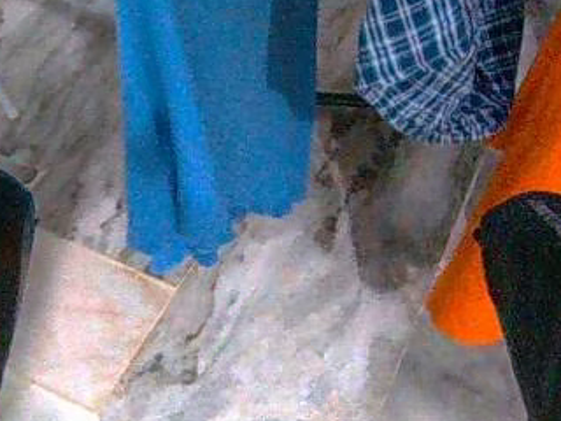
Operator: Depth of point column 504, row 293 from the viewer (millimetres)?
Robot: 102 mm
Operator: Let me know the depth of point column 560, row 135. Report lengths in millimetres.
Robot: 531 mm
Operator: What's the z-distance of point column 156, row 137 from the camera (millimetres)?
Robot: 595 mm
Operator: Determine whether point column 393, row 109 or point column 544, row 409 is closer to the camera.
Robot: point column 544, row 409
